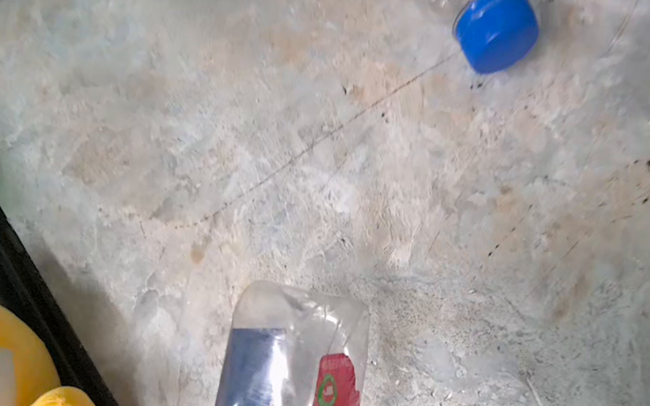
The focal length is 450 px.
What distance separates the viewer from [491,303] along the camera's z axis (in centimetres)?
19.0

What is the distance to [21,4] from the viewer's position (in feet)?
1.307

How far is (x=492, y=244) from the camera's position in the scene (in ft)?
0.640

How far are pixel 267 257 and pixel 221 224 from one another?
37mm

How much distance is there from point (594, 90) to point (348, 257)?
0.130 m

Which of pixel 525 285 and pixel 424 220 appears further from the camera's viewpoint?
pixel 424 220

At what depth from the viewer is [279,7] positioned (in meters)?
0.280

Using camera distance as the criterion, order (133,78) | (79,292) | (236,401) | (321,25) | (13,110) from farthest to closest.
(13,110), (133,78), (79,292), (321,25), (236,401)

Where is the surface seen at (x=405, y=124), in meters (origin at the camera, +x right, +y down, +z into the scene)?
(0.041, -0.036, 0.227)

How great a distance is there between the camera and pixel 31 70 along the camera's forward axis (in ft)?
1.229

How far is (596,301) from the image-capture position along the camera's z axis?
0.564ft

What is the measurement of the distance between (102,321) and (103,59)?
0.555ft

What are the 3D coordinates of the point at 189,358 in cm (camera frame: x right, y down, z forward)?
(-7.4, 8.3, 25.4)

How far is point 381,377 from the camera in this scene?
0.204 m

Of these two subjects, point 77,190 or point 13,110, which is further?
point 13,110

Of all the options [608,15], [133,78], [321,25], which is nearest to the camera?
[608,15]

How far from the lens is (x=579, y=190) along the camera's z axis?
0.184 meters

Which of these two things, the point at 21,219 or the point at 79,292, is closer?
the point at 79,292

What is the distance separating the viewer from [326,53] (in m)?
0.258

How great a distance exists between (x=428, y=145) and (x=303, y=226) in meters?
0.075

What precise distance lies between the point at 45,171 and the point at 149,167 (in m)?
0.098

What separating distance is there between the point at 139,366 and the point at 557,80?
0.865 feet

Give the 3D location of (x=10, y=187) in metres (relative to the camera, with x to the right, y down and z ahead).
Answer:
(-0.228, -0.008, 0.356)
